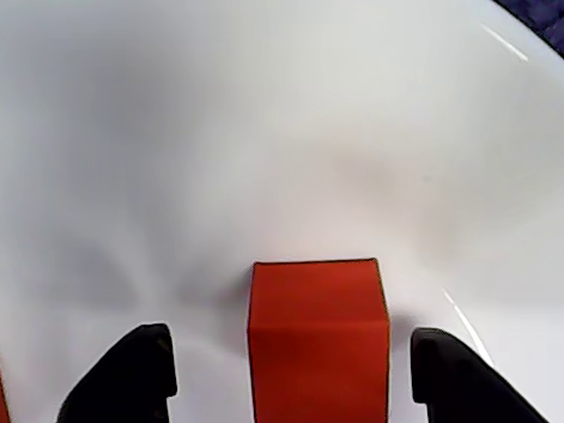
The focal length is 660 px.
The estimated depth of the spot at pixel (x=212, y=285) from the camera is 12 cm.
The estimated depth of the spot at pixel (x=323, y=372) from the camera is 10 cm.
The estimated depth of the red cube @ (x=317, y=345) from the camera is 9 cm.
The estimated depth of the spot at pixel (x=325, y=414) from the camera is 10 cm.
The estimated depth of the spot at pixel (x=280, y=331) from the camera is 9 cm.
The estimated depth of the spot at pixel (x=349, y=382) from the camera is 10 cm.
